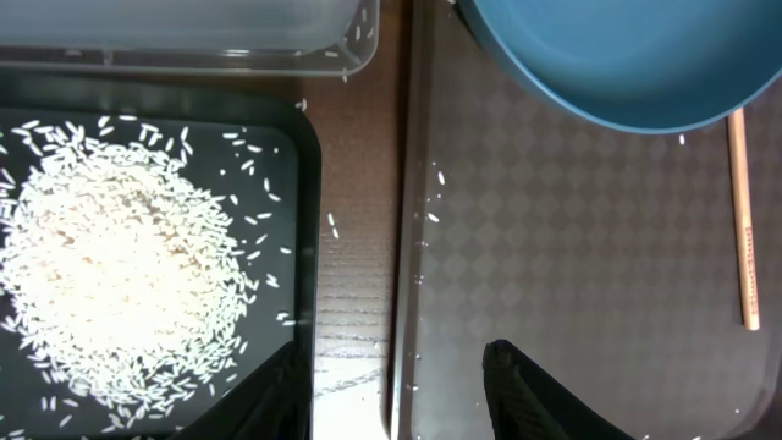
side offset from the jaws to the black tray seen at [53, 99] (meters; count right as positive)	-0.148
the black tray seen at [53, 99] up/down offset (gripper frame) (meters; use signs: + is up)	0.044
TCP advance needed to reach the black tray seen at [53, 99] (meters)	0.106
